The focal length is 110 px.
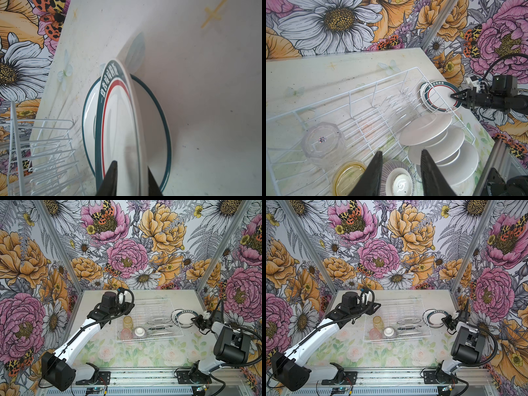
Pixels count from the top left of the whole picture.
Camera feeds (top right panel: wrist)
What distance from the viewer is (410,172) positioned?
0.297m

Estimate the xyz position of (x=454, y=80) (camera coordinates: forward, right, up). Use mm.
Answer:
(719, 388, 111)

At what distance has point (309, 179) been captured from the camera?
275 mm

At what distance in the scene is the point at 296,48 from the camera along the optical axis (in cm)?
40.6

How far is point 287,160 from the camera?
0.279 meters

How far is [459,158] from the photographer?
11.19 inches

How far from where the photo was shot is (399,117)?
44.2cm

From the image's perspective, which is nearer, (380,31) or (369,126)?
(369,126)

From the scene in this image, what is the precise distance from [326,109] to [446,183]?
0.389 meters

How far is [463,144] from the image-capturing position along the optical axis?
1.046ft

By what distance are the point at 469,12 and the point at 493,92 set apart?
42.0 cm

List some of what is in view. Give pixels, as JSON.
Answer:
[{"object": "clear tumbler", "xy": [323, 141]}]

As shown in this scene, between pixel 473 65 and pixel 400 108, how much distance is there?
49.9 cm

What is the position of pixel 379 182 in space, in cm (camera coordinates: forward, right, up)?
(8.5, -1.3, -5.9)

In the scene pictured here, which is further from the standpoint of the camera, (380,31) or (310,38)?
(380,31)

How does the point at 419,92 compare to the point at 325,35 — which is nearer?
the point at 325,35

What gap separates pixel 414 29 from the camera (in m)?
0.636

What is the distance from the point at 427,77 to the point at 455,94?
18.6 centimetres
